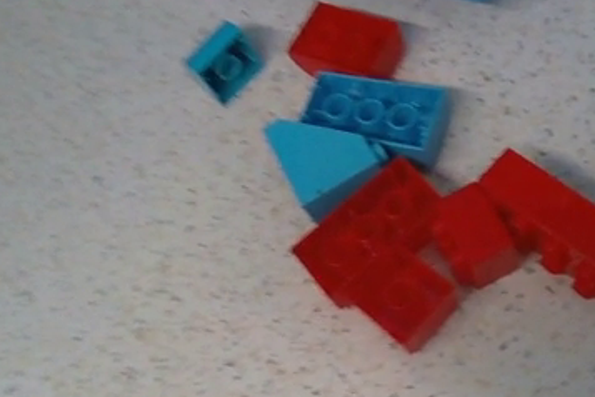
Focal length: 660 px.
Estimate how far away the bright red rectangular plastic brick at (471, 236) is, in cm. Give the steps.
True size ≈ 4.0 cm
Endpoints: (448, 196), (496, 280)
Apparent size = √((496 − 448)² + (280 − 196)²) = 97 px
Depth = focal length × true size ÷ apparent size = 660 × 4.0 ÷ 97 = 27.2 cm
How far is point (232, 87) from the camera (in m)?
0.354
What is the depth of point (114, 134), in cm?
37.5
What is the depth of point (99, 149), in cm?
37.5
